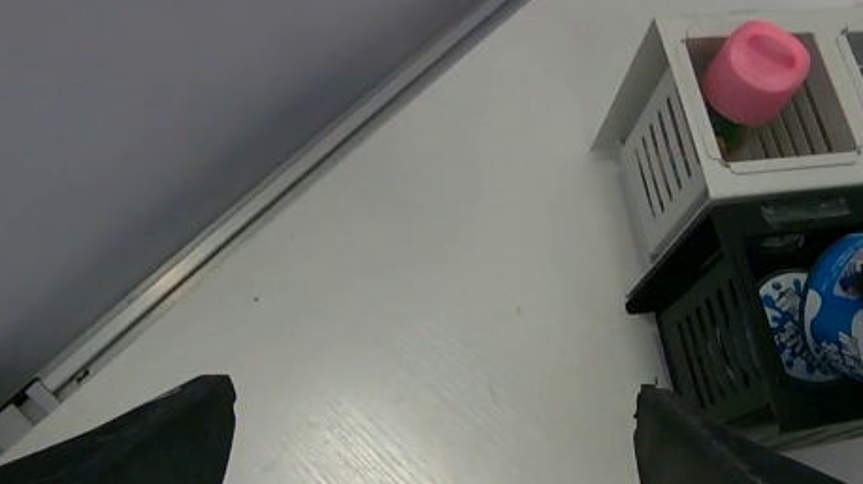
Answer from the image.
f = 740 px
Let me know the depth of the pink cap. (in centimeters) A rough figure will do. Don't use digits.
thirty-five centimetres
How wide must the gripper open to fit around the pink cap (centimeters)? A rough figure will do. Don't use digits.
four centimetres
